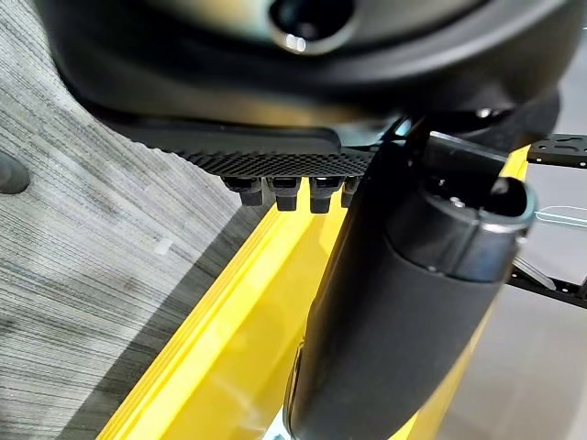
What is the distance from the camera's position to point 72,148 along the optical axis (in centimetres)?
50.3

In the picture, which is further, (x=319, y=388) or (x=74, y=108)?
(x=74, y=108)

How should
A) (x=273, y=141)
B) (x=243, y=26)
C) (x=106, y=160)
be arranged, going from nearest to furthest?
(x=243, y=26), (x=273, y=141), (x=106, y=160)

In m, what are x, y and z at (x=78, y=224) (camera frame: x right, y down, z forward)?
(-0.448, -0.020, 0.542)

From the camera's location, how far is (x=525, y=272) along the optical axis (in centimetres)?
69.3

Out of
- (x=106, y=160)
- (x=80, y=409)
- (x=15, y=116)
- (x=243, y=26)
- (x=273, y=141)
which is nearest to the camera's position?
(x=243, y=26)

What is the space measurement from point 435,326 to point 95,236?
2.248 ft

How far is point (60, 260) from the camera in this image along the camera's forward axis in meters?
0.539

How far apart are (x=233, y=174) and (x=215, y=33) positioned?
0.212ft

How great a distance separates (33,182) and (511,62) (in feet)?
2.217

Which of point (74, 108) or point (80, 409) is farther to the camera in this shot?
point (80, 409)

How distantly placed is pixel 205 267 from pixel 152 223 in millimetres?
188

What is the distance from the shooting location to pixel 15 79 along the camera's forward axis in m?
0.424

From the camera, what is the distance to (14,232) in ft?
1.576

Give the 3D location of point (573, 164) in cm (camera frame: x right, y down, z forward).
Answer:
(45.4, -12.0, 47.3)

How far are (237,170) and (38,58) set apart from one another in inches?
23.25

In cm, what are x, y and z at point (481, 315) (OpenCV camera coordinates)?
(3.8, 1.8, 6.2)

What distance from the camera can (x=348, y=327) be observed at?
69 mm

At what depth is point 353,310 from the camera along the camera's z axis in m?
0.067

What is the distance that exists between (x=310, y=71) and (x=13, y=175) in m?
0.635

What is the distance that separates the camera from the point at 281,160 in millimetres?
88

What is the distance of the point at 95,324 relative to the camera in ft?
2.008

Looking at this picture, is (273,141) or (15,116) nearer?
(273,141)
